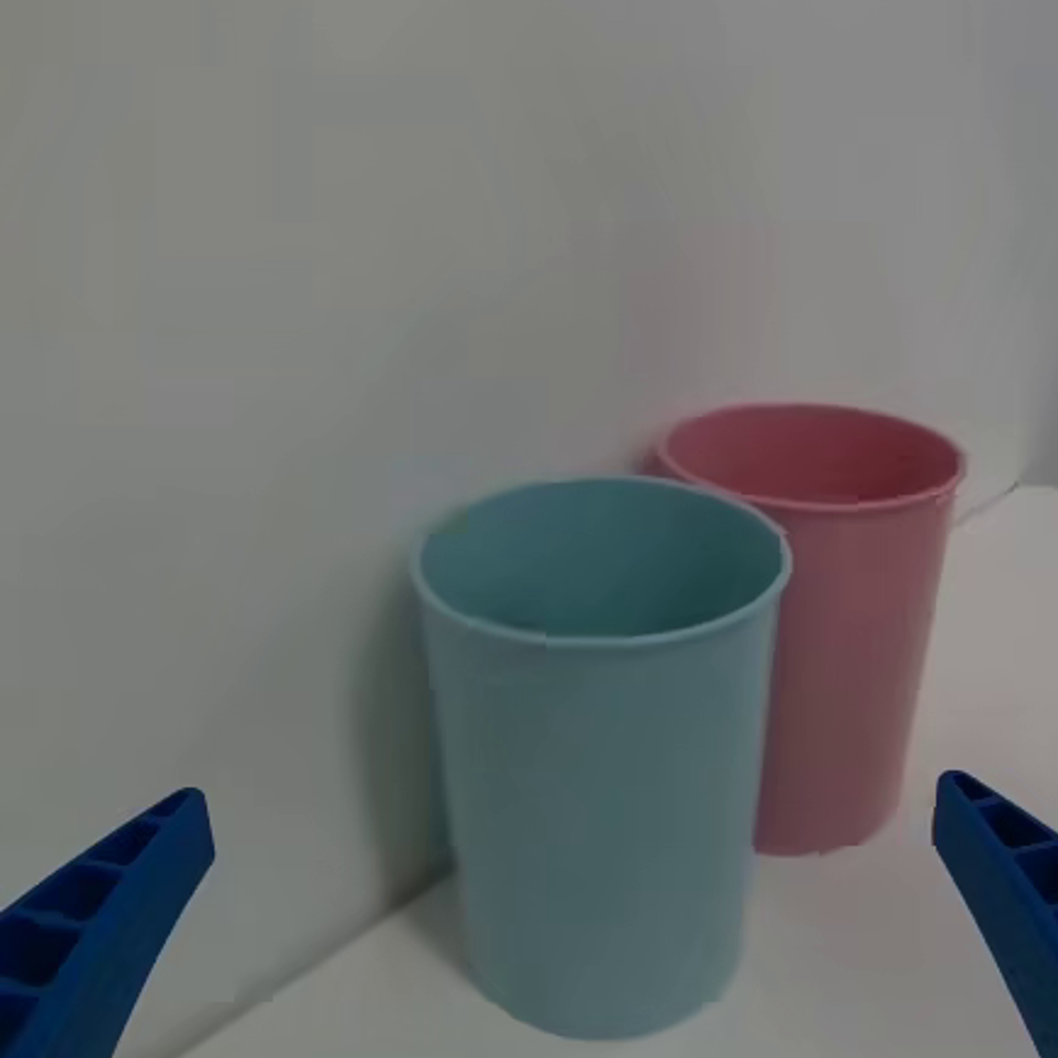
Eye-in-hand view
how long the light blue bin at (608, 776) in real life
Use centimetres.
Answer:
26.6
How far is it from the pink bin at (839, 608) over to the light blue bin at (608, 776)? Use centimetres.
Answer:
16.6
is the light blue bin at (608, 776) thinner than 11 cm across
Answer:
No
Depth estimate for the light blue bin at (608, 776), please. Use centimetres.
Answer:
38.2
